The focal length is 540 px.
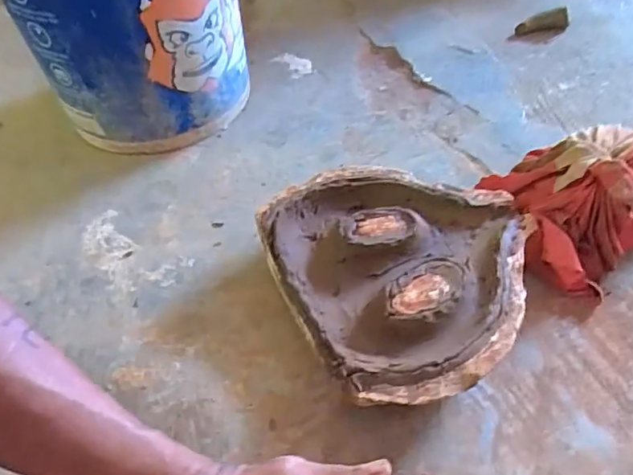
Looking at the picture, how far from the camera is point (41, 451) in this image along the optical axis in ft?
1.09

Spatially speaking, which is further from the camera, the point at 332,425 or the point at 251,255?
the point at 251,255

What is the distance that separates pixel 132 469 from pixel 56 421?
54 millimetres

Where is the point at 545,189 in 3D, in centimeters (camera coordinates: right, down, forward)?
(25.4, -5.3, 58.1)

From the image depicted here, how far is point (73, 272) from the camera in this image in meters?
0.63

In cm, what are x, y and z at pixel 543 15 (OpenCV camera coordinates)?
(36.1, -35.3, 82.7)

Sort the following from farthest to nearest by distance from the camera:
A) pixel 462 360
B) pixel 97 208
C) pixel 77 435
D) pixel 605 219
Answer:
pixel 97 208 → pixel 605 219 → pixel 462 360 → pixel 77 435

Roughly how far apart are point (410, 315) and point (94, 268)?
1.211 ft

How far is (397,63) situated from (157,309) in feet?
1.71

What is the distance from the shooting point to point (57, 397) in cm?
33.3

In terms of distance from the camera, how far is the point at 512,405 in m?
0.48

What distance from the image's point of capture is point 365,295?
21.32 inches

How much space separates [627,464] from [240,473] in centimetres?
32.7

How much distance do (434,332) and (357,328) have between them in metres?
0.07

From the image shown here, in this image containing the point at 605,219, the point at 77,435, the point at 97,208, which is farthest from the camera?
the point at 97,208

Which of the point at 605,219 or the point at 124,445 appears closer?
the point at 124,445

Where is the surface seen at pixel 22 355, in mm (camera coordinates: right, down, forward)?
(-175, 70, 331)

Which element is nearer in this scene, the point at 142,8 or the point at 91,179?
the point at 142,8

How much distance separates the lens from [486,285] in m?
0.51

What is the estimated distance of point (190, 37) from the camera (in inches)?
25.21

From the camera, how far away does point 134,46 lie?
2.048 ft

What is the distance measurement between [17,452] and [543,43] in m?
0.84

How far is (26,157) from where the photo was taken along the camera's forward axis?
750 mm
